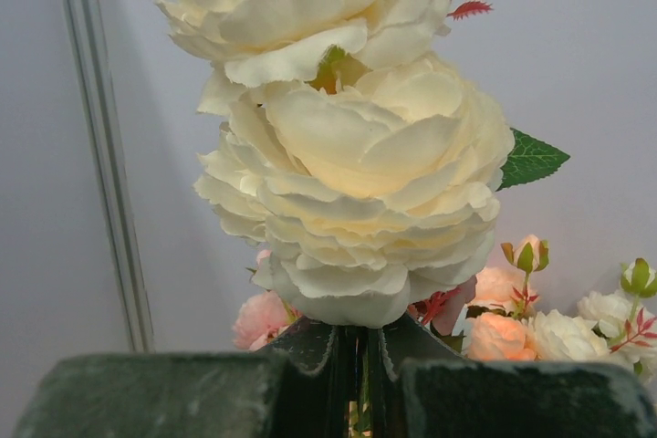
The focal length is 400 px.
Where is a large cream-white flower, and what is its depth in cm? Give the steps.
Position in the image: (354, 175)
Edges: (316, 90), (428, 295)
Span in the image = sqrt((428 - 316)^2 + (295 - 90)^2) = 234 px
Physical span ≈ 5.3 cm
Depth = focal length * physical span / span in the image = 400 * 5.3 / 234 = 9.1 cm
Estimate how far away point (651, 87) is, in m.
0.289
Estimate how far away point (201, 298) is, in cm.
63.7
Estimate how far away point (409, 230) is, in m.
0.081
